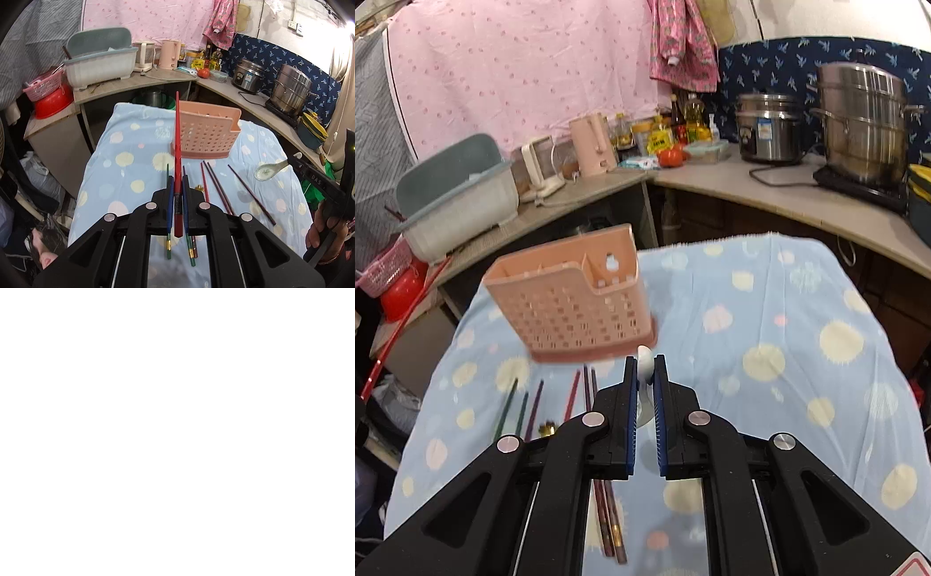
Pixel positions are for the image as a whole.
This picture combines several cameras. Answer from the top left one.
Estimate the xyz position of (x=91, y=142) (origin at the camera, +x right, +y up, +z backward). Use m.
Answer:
(-0.497, 0.009, -0.678)

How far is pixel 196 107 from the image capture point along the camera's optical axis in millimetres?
358

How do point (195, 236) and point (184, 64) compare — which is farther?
point (184, 64)

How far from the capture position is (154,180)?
0.324m

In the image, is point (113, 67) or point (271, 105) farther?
point (271, 105)

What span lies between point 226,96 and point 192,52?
2.279ft

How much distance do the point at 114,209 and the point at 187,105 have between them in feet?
1.016

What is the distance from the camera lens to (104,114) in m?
0.885

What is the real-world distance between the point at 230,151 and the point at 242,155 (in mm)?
46

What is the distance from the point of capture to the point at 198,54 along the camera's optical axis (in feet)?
3.320

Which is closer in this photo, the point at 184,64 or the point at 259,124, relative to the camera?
the point at 259,124

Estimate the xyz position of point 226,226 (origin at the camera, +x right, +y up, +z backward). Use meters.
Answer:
(0.024, -0.040, -0.054)

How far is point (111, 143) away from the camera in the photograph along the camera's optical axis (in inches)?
15.18

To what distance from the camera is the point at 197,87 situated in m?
1.042

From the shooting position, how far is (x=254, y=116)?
0.714 meters

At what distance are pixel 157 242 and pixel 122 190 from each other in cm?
14.3

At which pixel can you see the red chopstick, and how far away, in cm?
(178,142), 15.8 cm

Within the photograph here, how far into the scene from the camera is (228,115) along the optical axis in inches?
14.90
